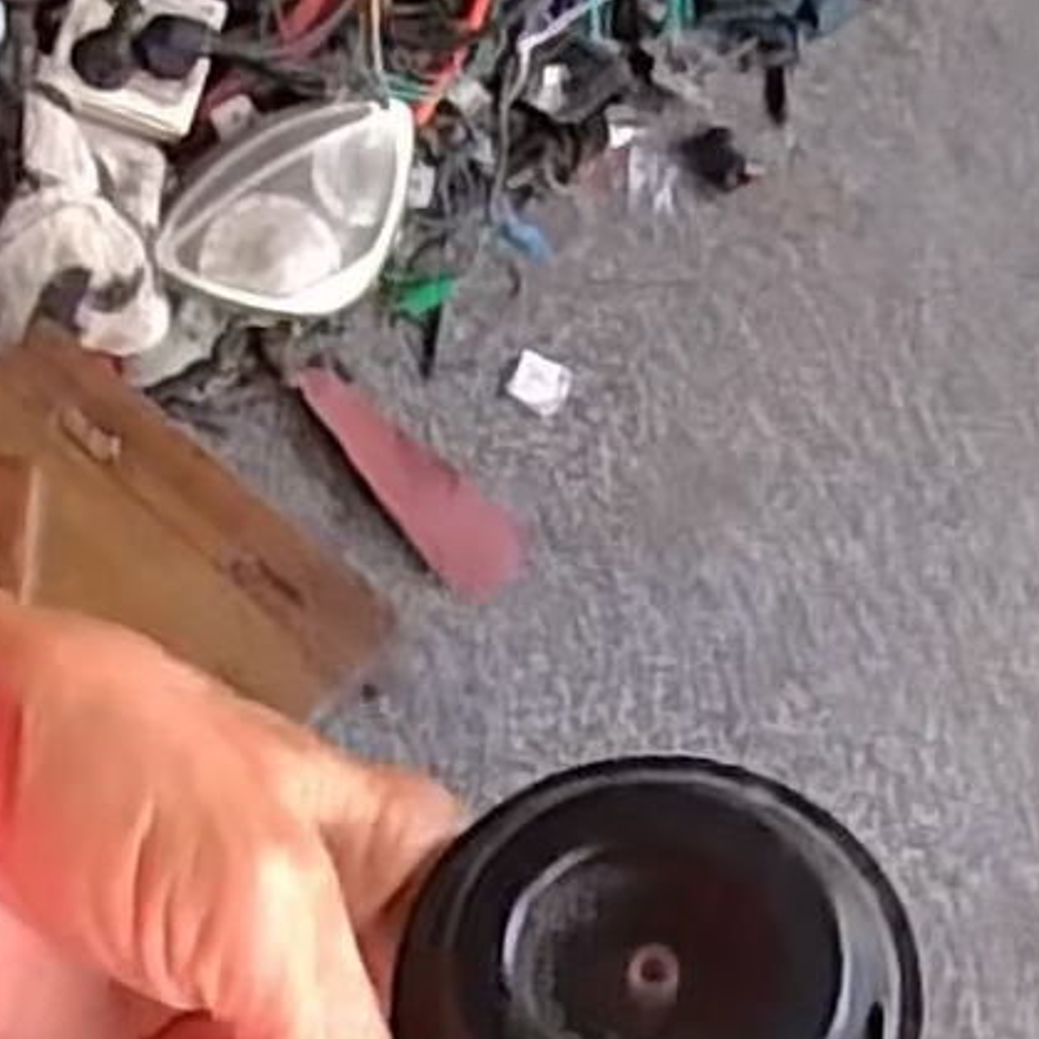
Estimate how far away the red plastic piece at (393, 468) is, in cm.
108.5
